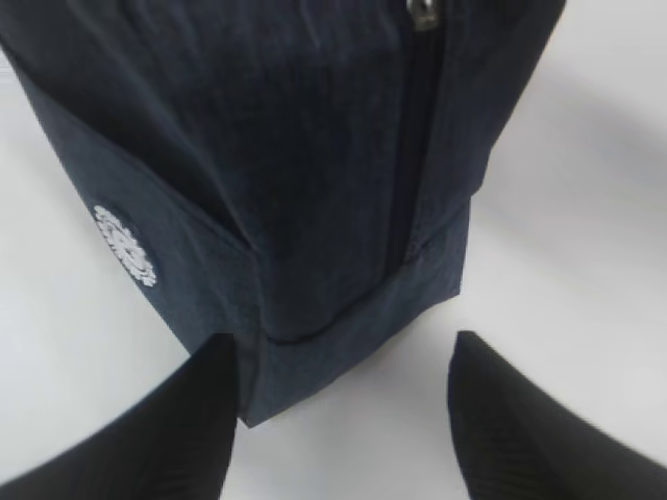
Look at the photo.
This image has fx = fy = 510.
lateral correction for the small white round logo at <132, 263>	left
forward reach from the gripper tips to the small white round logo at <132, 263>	34 mm
